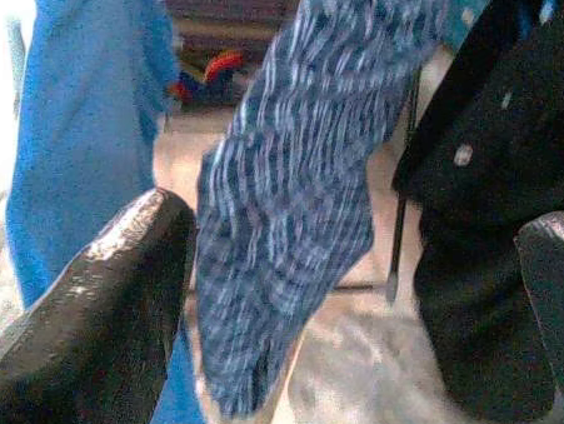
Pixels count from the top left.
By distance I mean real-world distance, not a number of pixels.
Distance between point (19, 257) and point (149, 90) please 213 millimetres
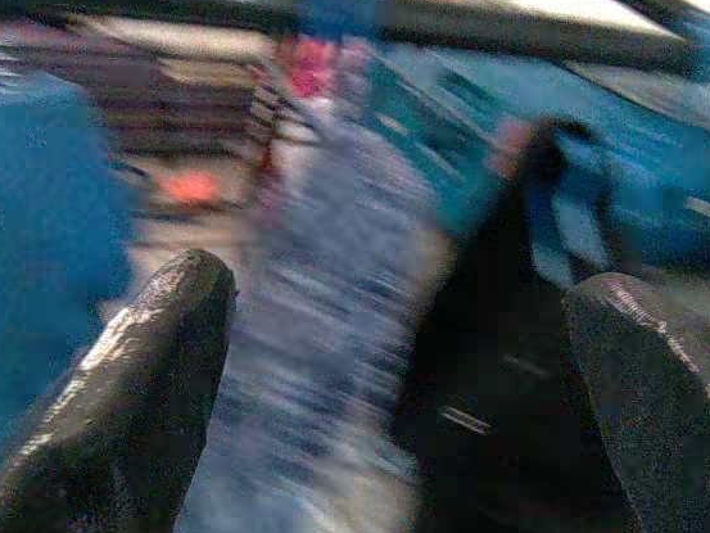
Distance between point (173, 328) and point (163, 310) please 4 millimetres
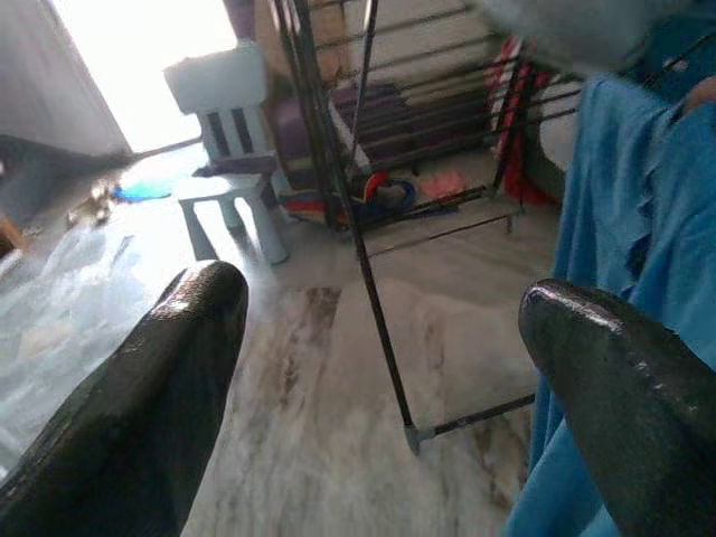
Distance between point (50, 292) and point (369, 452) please 1330 millimetres
